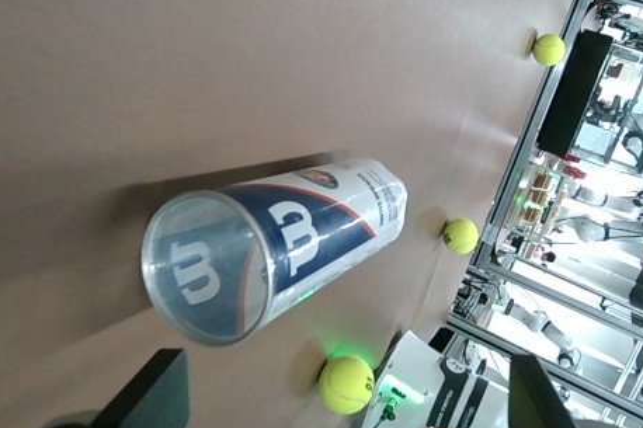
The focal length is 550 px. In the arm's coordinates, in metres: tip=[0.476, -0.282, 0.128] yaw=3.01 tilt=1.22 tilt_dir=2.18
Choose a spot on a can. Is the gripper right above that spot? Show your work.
Can: pixel (274, 258)
Where the gripper would land: (41, 214)
Offset right in the picture ≈ 0.051 m
Offset up in the picture ≈ -0.055 m
Picture right, in the arm's axes = (cos(yaw), sin(yaw)) = (cos(3.01), sin(3.01)) = (-0.991, 0.131)
Picture up, in the arm's axes = (-sin(yaw), cos(yaw)) = (-0.131, -0.991)
Move = offset right × picture right + offset up × picture up = 0.051 × (-0.991, 0.131) + (-0.055) × (-0.131, -0.991) = (-0.043, 0.061) m
Target = tip + move = (0.476, -0.282) + (-0.043, 0.061) = (0.433, -0.221) m
Distance to move = √((-0.043)² + 0.061²) = 0.075 m
Lined up (within 0.02 m)? 0.075 ≥ 0.02, so no
